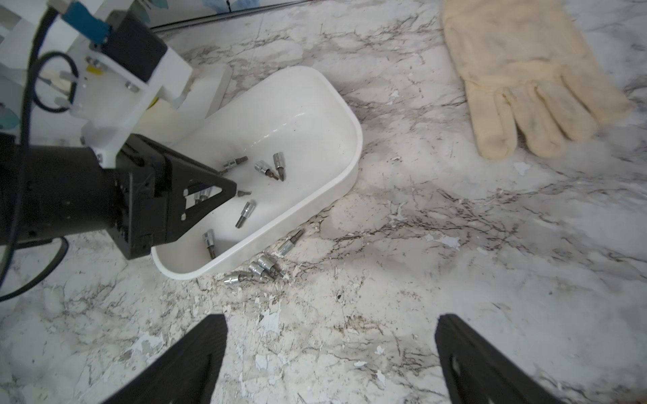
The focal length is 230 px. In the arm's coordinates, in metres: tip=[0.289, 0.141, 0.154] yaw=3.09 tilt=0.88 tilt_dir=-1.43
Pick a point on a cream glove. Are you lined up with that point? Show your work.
Cream glove: pixel (522, 56)
Where the gripper would land if it went straight down: (358, 314)
Error right in the picture ≈ 0.205 m
Error up in the picture ≈ 0.260 m
Picture right, in the arm's axes = (cos(yaw), sin(yaw)) = (cos(3.09), sin(3.09)) = (-0.999, 0.052)
Picture up, in the arm's axes = (-sin(yaw), cos(yaw)) = (-0.052, -0.999)
Move = error right * picture right + error up * picture up = 0.205 * (-0.999, 0.052) + 0.260 * (-0.052, -0.999) = (-0.218, -0.249) m
New position = tip + move = (0.289, 0.141) + (-0.218, -0.249) = (0.071, -0.108) m
Distance to move = sqrt((-0.218)^2 + (-0.249)^2) = 0.331 m
Lined up (within 0.02 m)? 0.331 >= 0.02, so no
